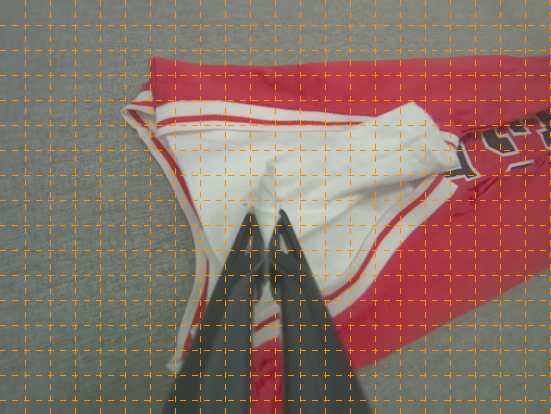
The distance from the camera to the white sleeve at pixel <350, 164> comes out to 148 mm.
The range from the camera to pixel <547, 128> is 220 mm.
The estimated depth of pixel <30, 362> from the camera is 113 mm.
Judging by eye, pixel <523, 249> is 179 mm from the camera.
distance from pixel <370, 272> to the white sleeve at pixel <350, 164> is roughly 57 mm
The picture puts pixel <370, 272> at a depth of 151 mm.
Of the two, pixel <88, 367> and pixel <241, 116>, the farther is pixel <241, 116>.
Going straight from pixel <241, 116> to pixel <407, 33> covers 178 mm.
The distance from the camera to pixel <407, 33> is 236 mm.
